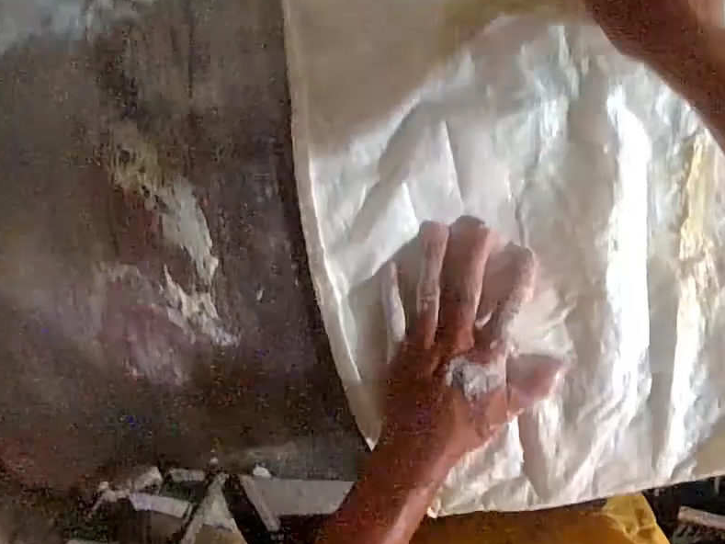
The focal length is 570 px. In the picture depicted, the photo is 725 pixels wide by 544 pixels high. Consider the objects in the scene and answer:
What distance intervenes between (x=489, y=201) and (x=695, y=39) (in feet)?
0.639

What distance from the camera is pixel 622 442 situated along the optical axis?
0.437m

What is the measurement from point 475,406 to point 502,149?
19.0 cm

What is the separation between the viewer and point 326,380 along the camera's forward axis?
17.85 inches

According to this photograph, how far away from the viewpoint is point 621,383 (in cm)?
41.9

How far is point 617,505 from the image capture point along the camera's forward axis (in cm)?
55.5

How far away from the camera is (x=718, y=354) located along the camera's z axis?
396 mm

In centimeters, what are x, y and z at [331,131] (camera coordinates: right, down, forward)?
(-2.5, -10.1, 40.8)

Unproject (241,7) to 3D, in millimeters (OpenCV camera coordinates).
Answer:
(-106, -200, 404)

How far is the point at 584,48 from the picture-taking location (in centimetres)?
34.9

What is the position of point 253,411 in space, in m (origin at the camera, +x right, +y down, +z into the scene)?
(-0.100, 0.121, 0.482)

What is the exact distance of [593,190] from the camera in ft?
1.241

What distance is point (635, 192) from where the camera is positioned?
37.5 cm

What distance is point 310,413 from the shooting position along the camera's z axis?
1.532ft
